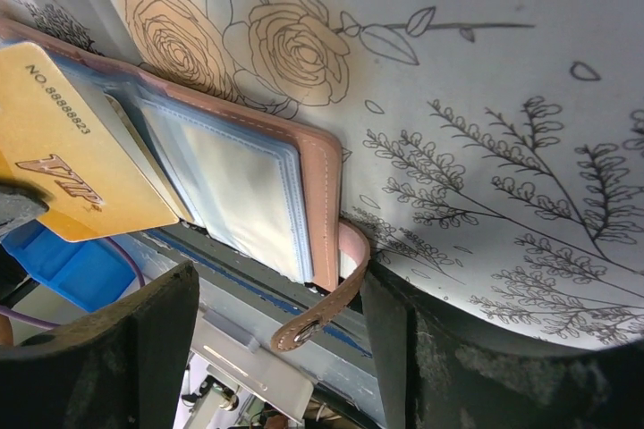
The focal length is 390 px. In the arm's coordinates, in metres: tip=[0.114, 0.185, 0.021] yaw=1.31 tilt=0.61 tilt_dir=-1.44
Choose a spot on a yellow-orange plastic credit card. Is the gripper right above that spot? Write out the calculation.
Yellow-orange plastic credit card: pixel (32, 134)
Where the gripper would land: (292, 248)
Offset right in the image ≈ -0.078 m
Offset up in the image ≈ 0.048 m
Image right, in the arm's axes = (cos(yaw), sin(yaw)) = (cos(1.31), sin(1.31)) = (0.258, 0.966)
Image up, in the arm's axes = (-sin(yaw), cos(yaw)) = (-0.966, 0.258)
Move = offset right * image right + offset up * image up = -0.078 * (0.258, 0.966) + 0.048 * (-0.966, 0.258) = (-0.066, -0.063) m
Target = tip + move = (0.114, 0.185) + (-0.066, -0.063) = (0.048, 0.122) m
Distance to move = sqrt((-0.066)^2 + (-0.063)^2) = 0.091 m
Lined up (within 0.02 m)? 0.091 >= 0.02, so no
